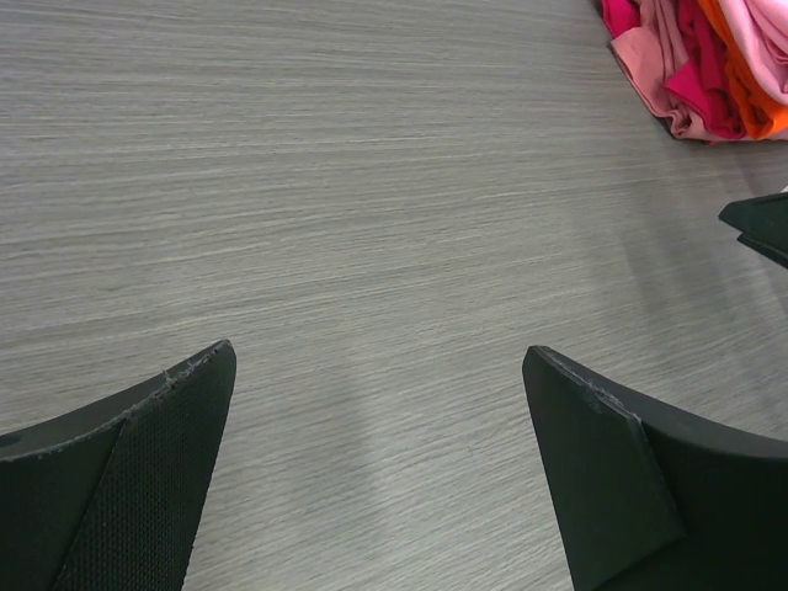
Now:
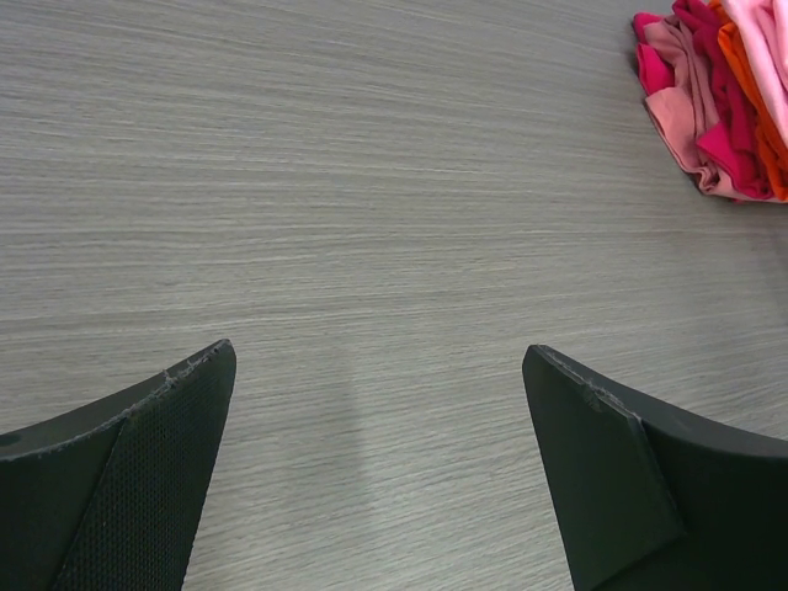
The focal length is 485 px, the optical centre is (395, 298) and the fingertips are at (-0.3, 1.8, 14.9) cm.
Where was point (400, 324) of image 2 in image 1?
[365, 306]
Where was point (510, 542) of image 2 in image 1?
[493, 514]
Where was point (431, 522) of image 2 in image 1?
[411, 504]
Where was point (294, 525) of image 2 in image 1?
[286, 516]
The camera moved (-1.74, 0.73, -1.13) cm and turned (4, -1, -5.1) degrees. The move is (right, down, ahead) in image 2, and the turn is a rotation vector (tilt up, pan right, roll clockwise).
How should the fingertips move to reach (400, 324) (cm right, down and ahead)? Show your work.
Match in image 1: (365, 306)
Lens distortion: small
Corrected for the turn = (365, 306) rotated by (-4, 1, 5.1) degrees = (371, 338)
Disparity in x = 371 - 400 = -29 px
Pixels from centre = 371 - 395 = -24 px
Depth = (focal length * move right - pixels from centre * move ahead) / disparity = (485 * (-1.74) - (-24) * (-1.13)) / (-29) = (-843.9 - 27.12) / (-29) = -871.02 / (-29) = 30.0 cm
Right of the camera = (x - centre x) * depth / focal length = (400 - 395) * 30.0 / 485 = 0.3 cm
Down from the camera = (y - centre y) * depth / focal length = (324 - 298) * 30.0 / 485 = 1.6 cm
From the fingertips = (right, down, depth) - fingertips = (0.3, 1.6, 30.0) - (-0.3, 1.8, 14.9) = (0.6, -0.2, 15.1) cm
Between the fingers? no
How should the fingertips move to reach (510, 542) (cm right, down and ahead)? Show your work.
Match in image 1: (493, 514)
Lens distortion: small
Corrected for the turn = (493, 514) rotated by (-4, 1, 5.1) degrees = (484, 565)
Disparity in x = 484 - 510 = -26 px
Pixels from centre = 484 - 395 = 89 px
Depth = (focal length * move right - pixels from centre * move ahead) / disparity = (485 * (-1.74) - 89 * (-1.13)) / (-26) = (-843.9 - (-100.57)) / (-26) = -743.33 / (-26) = 28.6 cm
Right of the camera ~ 6.9 cm
Down from the camera ~ 14.5 cm
From the fingertips = (right, down, depth) - fingertips = (6.9, 14.5, 28.6) - (-0.3, 1.8, 14.9) = (7.2, 12.7, 13.7) cm
Between the fingers? no
